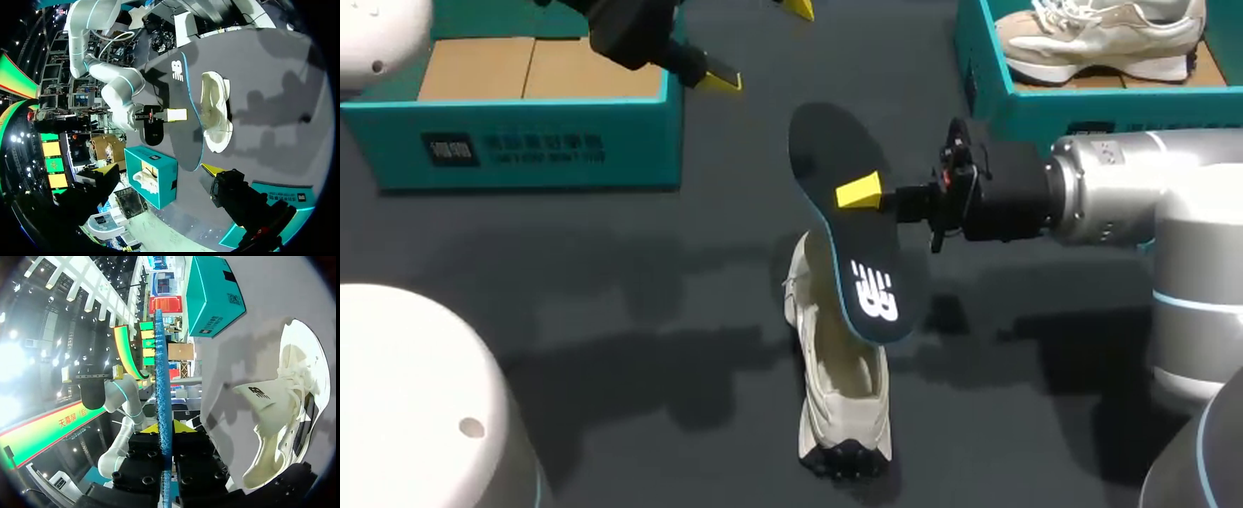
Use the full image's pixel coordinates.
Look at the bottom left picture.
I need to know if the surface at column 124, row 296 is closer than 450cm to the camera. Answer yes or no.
no
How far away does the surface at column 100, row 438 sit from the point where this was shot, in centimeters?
That's 558.9cm.
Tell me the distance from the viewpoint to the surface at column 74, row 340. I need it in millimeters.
It's about 3795mm away.
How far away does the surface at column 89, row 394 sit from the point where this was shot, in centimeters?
The depth is 23.3cm.
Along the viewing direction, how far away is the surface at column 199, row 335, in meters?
0.588m, roughly.
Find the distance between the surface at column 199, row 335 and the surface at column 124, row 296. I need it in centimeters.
905.6cm or so.
